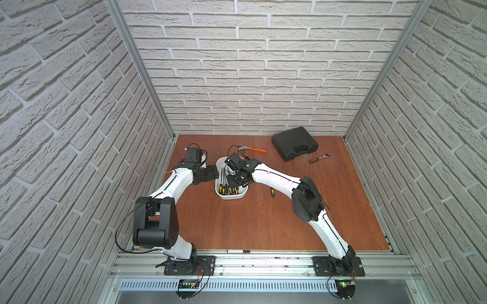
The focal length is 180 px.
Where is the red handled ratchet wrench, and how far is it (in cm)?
(328, 154), 111.3 cm
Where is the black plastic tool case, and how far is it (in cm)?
(290, 144), 113.2 cm
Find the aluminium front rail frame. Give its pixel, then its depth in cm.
(280, 279), 74.2 cm
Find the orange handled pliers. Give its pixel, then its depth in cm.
(243, 147), 116.1 cm
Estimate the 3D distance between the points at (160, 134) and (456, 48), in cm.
136.2
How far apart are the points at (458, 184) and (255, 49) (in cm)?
90.7
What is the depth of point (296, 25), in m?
0.774
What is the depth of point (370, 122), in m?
1.034
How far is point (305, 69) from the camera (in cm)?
92.1
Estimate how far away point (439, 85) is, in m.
0.652
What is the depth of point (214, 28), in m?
0.782
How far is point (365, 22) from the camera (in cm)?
76.4
